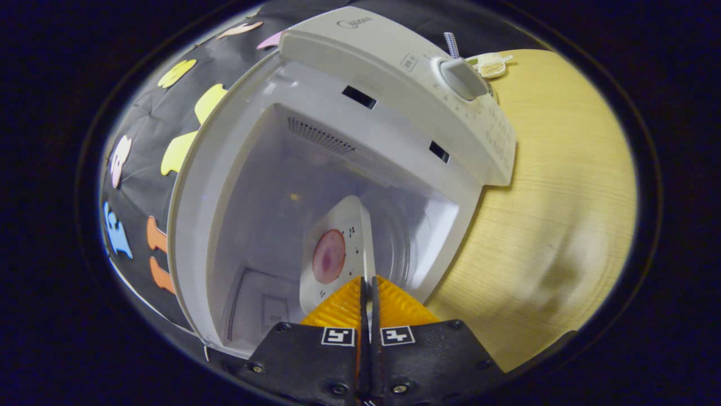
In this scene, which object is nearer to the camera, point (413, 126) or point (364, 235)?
point (413, 126)

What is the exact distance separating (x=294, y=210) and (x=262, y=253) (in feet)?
0.46

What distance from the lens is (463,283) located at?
0.15 meters

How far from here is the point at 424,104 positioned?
9.7 centimetres

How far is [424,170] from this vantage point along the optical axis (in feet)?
0.45

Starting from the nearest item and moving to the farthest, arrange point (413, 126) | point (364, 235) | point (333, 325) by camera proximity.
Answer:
point (333, 325) < point (413, 126) < point (364, 235)

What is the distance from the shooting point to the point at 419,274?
16.3cm

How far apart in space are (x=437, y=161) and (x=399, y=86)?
3.07 inches

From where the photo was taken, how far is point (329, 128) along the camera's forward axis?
0.11 m

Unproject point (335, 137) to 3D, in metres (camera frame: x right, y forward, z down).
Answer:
(-0.019, 0.119, -0.057)

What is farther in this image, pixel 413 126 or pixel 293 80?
pixel 413 126

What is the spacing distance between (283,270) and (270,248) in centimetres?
6.9

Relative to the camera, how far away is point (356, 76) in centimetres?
8.6

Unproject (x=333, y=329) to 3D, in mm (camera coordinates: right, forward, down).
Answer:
(-13, 63, 62)

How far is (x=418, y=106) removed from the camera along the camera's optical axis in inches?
3.98

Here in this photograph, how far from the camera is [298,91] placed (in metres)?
0.08

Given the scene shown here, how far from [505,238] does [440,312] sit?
11.2 cm
